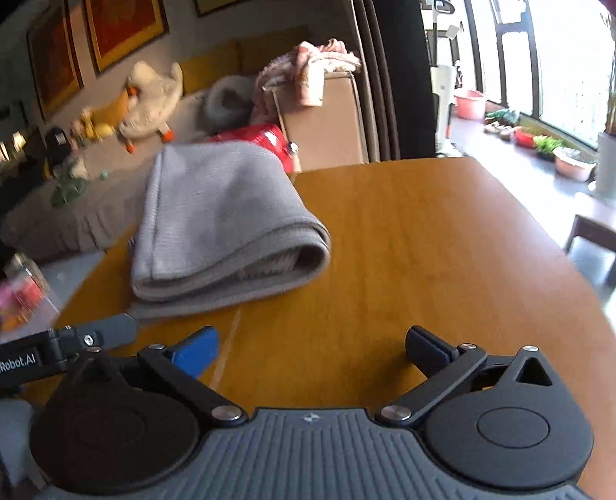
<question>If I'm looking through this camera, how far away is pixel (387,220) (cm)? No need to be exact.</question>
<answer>About 26 centimeters from the camera.</answer>
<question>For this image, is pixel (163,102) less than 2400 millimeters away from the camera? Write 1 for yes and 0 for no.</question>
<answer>1</answer>
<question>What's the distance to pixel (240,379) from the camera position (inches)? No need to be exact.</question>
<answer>Close to 6 inches.</answer>
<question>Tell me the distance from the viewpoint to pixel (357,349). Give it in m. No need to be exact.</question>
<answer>Its depth is about 0.16 meters.</answer>
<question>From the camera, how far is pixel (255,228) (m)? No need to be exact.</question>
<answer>The depth is 0.19 meters.</answer>
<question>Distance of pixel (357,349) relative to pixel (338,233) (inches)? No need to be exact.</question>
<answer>About 5 inches apart.</answer>
